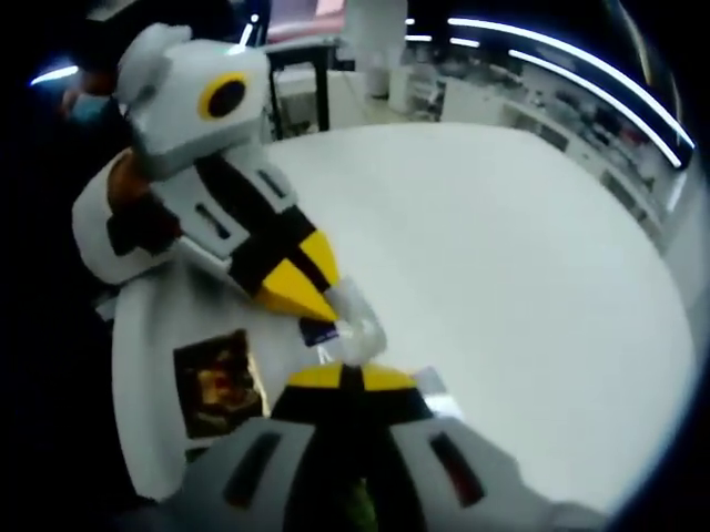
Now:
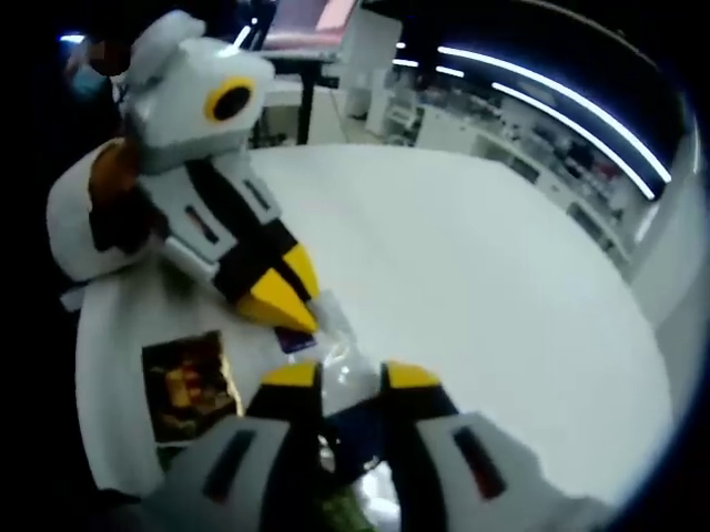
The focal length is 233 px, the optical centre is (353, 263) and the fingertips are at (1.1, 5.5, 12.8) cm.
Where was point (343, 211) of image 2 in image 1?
[364, 194]
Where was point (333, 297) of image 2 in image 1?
[355, 284]
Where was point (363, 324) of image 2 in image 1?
[387, 309]
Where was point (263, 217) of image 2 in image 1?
[278, 207]
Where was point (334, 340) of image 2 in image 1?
[358, 330]
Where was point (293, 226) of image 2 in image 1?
[311, 213]
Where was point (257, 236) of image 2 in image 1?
[272, 226]
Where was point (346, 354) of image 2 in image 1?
[371, 343]
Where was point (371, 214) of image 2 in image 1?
[393, 195]
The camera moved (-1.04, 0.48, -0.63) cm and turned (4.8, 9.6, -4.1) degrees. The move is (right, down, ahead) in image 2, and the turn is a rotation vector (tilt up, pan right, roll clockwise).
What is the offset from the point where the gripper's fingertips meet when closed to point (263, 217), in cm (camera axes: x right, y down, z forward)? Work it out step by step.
In image 1: (278, 207)
Lens distortion: too large to triangulate
Depth ≈ 13.5 cm
Right of the camera ≈ -5.6 cm
Down from the camera ≈ -2.8 cm
From the fingertips = (right, down, depth) - fingertips = (-5.6, -2.8, 13.5) - (1.1, 5.5, 12.8) = (-6.7, -8.3, 0.7) cm
Would the fingertips close on that exact spot? no
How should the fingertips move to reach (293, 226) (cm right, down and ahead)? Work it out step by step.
In image 1: (311, 213)
Lens distortion: too large to triangulate
Depth ≈ 21.7 cm
Right of the camera ≈ -5.8 cm
Down from the camera ≈ -3.6 cm
From the fingertips = (right, down, depth) - fingertips = (-5.8, -3.6, 21.7) - (1.1, 5.5, 12.8) = (-6.9, -9.1, 8.9) cm
Would the fingertips close on that exact spot? no
